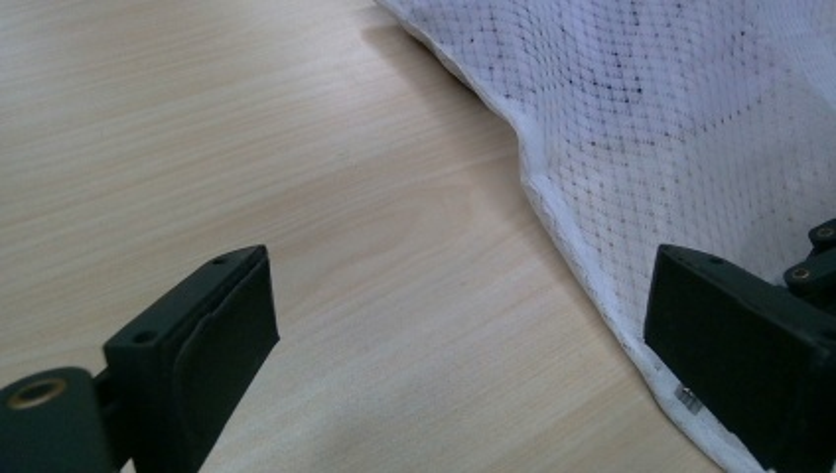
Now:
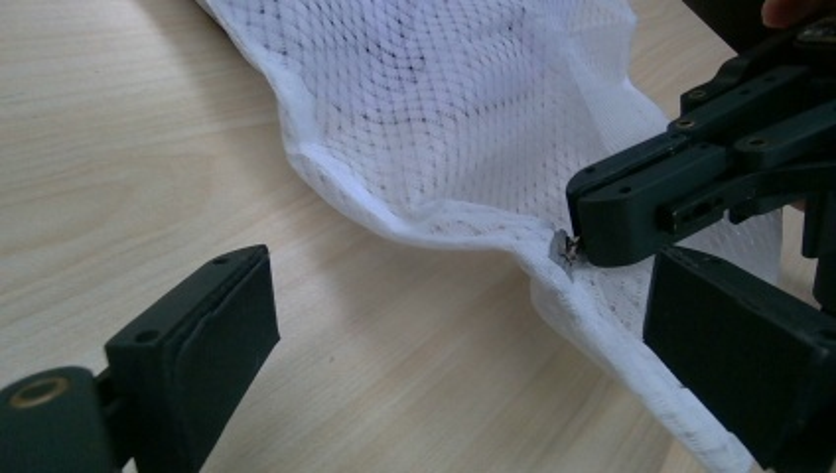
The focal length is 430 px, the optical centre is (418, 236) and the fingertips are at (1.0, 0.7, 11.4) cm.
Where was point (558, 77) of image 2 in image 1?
[792, 82]
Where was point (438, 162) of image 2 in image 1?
[668, 184]
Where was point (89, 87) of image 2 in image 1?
[383, 142]
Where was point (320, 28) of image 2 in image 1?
[550, 76]
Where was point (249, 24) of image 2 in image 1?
[492, 80]
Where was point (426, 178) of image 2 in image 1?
[656, 200]
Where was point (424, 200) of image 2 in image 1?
[655, 223]
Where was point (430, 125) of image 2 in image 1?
[656, 147]
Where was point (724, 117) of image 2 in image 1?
out of view
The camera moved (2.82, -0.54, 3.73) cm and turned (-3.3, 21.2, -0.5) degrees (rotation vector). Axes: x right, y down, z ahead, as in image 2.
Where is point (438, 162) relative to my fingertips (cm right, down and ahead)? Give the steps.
Match in image 1: (668, 184)
Lens distortion: small
Corrected for the turn = (668, 184) rotated by (3.3, -21.2, 0.5) degrees = (487, 168)
Shift in x = 487 − 438 = 49 px
Pixels from centre = 487 − 418 = 69 px
Depth = (focal length × move right − pixels from centre × move ahead) / shift = (430 × 2.82 − 69 × 3.73) / 49 = (1212.6 − 257.37) / 49 = 955.23 / 49 = 19.5 cm
Right of the camera = (x − centre x) × depth / focal length = (438 − 418) × 19.5 / 430 = 0.9 cm
Down from the camera = (y − centre y) × depth / focal length = (162 − 236) × 19.5 / 430 = -3.4 cm
Offset = (right, down, depth) − fingertips = (0.9, -3.4, 19.5) − (1.0, 0.7, 11.4) = (-0.1, -4.1, 8.1) cm
If I closed now, would that point be between the fingertips? no
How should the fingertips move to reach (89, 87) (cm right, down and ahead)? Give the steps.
Match in image 1: (383, 142)
Lens distortion: small
Corrected for the turn = (383, 142) rotated by (3.3, -21.2, 0.5) degrees = (209, 103)
Shift in x = 209 − 89 = 120 px
Pixels from centre = 209 − 418 = -209 px
Depth = (focal length × move right − pixels from centre × move ahead) / shift = (430 × 2.82 − (-209) × 3.73) / 120 = (1212.6 − (-779.57)) / 120 = 1992.17 / 120 = 16.6 cm
Right of the camera ≈ -12.9 cm
Down from the camera ≈ -5.8 cm
Offset = (right, down, depth) − fingertips = (-12.9, -5.8, 16.6) − (1.0, 0.7, 11.4) = (-13.9, -6.5, 5.2) cm
If I closed now, would that point be between the fingertips? no
